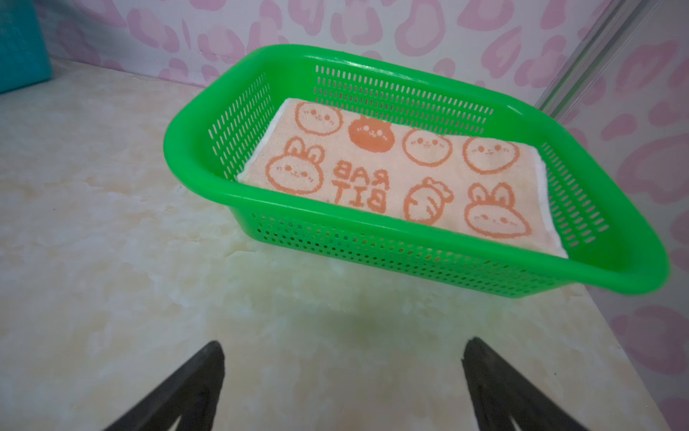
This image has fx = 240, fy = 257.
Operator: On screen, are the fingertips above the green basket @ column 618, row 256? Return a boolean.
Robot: false
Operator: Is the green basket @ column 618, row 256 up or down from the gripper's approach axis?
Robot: down
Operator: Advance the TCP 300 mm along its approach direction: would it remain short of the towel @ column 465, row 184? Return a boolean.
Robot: false
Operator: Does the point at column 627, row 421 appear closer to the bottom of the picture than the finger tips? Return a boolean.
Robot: true
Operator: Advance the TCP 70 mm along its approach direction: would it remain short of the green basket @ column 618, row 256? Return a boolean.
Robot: true
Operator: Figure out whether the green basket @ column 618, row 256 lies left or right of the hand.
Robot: right
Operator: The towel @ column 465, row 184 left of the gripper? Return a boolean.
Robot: false
